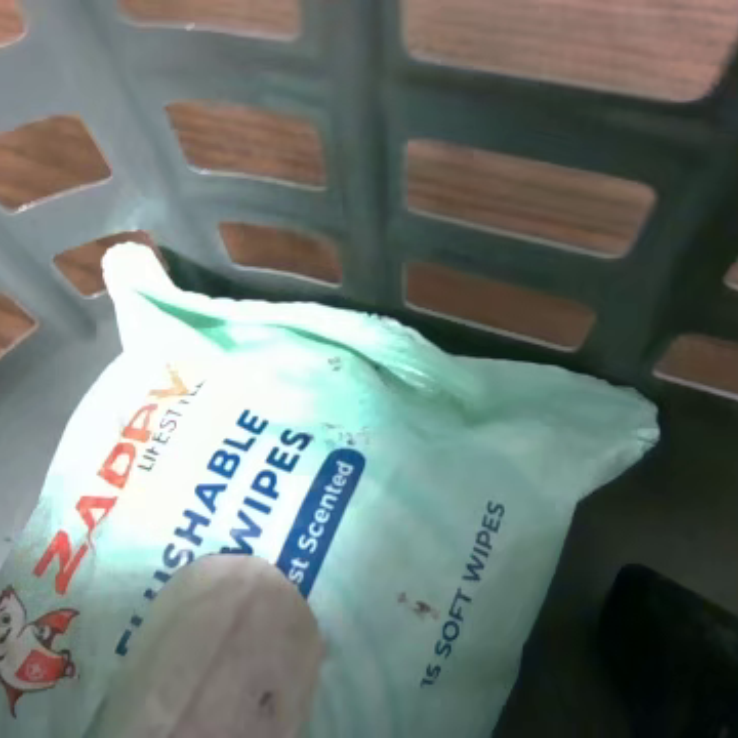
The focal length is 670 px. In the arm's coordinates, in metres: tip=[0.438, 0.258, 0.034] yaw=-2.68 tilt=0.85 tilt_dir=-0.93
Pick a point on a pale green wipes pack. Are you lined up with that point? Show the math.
Pale green wipes pack: pixel (283, 437)
Where the gripper would land if lowered vertically: (274, 605)
Gap right in the image ≈ 0.006 m
Gap up in the image ≈ 0.019 m
Image right, in the arm's axes = (cos(yaw), sin(yaw)) = (cos(-2.68), sin(-2.68)) = (-0.895, -0.445)
Image up, in the arm's axes = (-sin(yaw), cos(yaw)) = (0.445, -0.895)
Move = gap right × image right + gap up × image up = 0.006 × (-0.895, -0.445) + 0.019 × (0.445, -0.895) = (0.003, -0.020) m
Goal = tip + move = (0.438, 0.258) + (0.003, -0.020) = (0.441, 0.238) m
Distance to move = √(0.003² + (-0.020)²) = 0.02022 m
Lined up (within 0.02 m)? 0.02022 ≥ 0.02, so no
